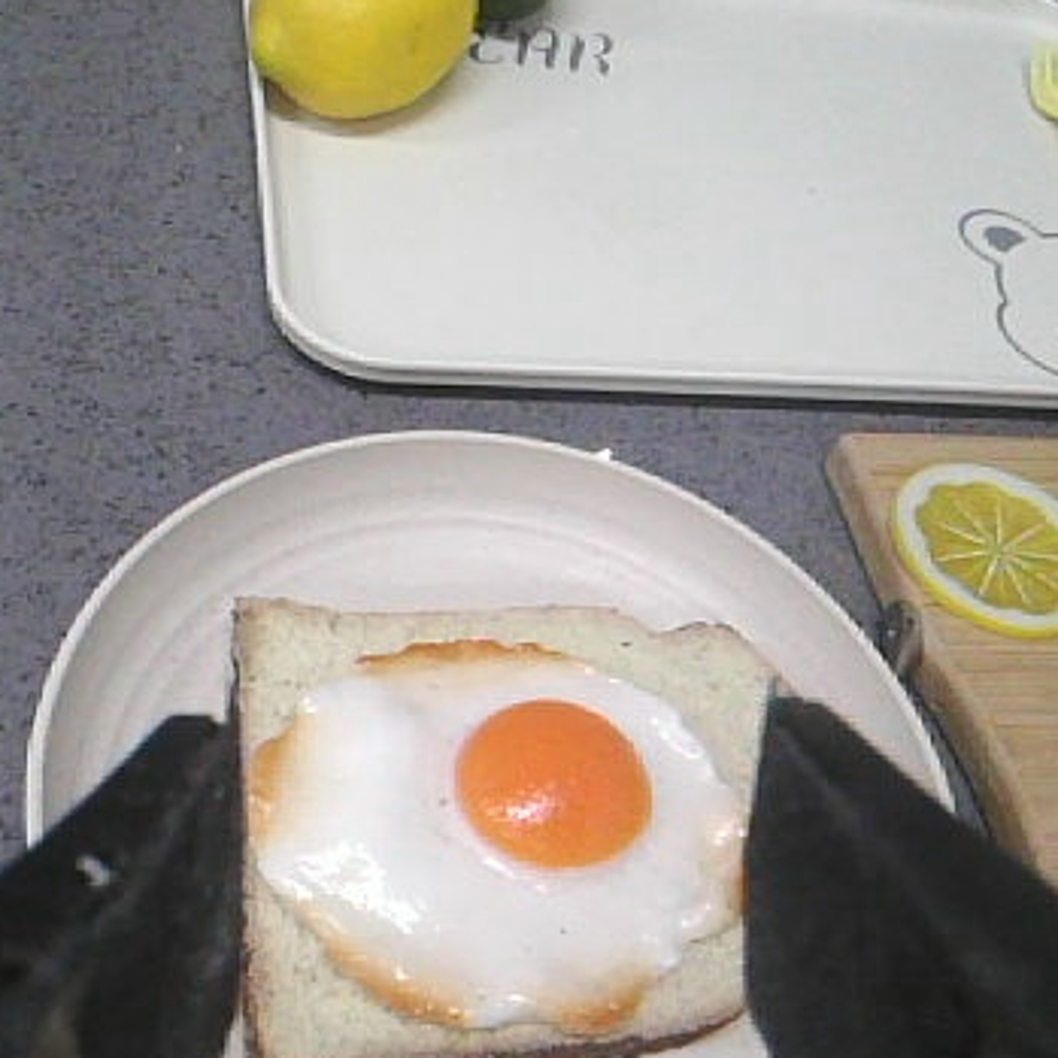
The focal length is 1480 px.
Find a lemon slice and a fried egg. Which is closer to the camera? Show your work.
Lemon slice: pixel (989, 544), depth ≈ 40.3 cm
Fried egg: pixel (504, 838), depth ≈ 30.5 cm
Depths: 30.5 < 40.3
Closer: fried egg
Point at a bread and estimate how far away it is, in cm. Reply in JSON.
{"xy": [322, 1035], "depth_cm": 27.8}
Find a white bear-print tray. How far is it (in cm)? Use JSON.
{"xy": [735, 174], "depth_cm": 54.1}
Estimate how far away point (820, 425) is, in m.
0.45
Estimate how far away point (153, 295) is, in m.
0.43
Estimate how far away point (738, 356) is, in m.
0.47
